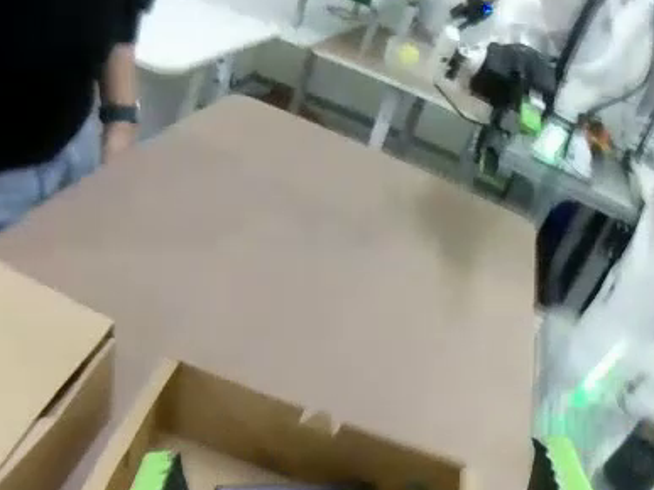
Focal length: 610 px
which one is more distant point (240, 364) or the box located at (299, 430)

point (240, 364)

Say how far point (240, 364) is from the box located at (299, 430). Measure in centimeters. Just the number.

13.4

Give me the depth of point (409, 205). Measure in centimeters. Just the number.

91.5

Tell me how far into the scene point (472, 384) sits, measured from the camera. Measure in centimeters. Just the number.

61.3

